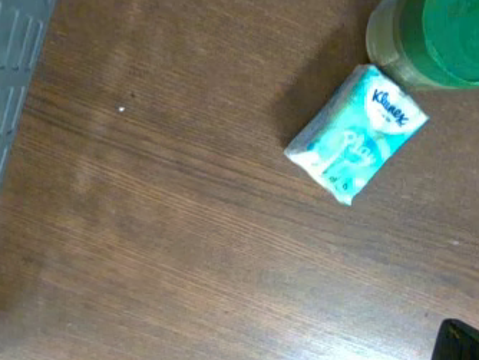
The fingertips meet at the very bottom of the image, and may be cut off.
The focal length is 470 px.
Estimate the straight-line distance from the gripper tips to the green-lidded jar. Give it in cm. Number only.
20.2
